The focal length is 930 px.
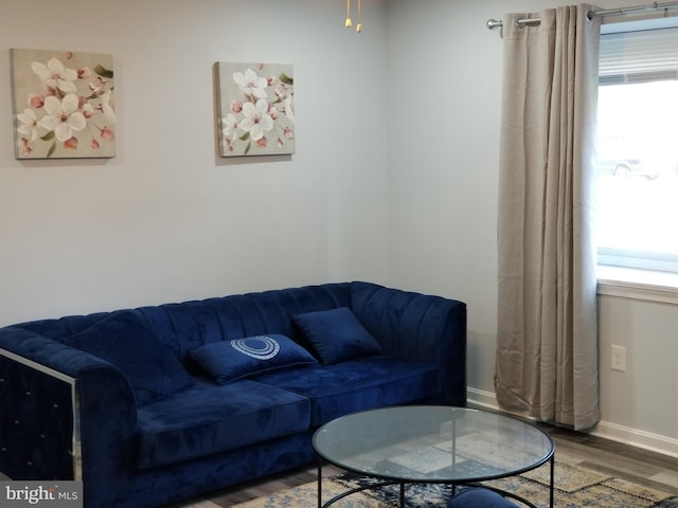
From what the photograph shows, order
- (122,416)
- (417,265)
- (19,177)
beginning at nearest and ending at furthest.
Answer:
(122,416), (19,177), (417,265)

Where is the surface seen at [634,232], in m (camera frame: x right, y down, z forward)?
(1.47, -0.11, 4.66)

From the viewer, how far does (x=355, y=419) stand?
3.65m

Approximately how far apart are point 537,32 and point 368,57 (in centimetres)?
117

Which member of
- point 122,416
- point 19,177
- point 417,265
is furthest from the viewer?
point 417,265

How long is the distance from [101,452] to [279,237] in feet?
6.18

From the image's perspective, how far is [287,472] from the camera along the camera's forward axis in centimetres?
411

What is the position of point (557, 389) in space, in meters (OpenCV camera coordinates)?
(1.07, 0.66, 4.55)

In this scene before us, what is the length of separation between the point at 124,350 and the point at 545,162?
2.16 metres

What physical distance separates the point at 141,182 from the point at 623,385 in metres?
2.50

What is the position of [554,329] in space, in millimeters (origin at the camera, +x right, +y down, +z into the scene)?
(1044, 367, 4523)

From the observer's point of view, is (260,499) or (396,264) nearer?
(260,499)

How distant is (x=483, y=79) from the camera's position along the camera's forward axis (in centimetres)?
493

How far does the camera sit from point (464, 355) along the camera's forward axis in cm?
467

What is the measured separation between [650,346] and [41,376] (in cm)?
268

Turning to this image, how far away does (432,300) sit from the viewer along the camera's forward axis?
15.4 feet

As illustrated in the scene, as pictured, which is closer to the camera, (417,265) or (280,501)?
(280,501)

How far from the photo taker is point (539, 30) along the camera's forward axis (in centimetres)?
448

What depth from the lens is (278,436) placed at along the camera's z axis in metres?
3.93

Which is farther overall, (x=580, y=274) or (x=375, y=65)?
(x=375, y=65)

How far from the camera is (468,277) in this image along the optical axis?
512cm

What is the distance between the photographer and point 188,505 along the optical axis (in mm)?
3773

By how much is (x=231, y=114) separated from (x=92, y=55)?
30.6 inches
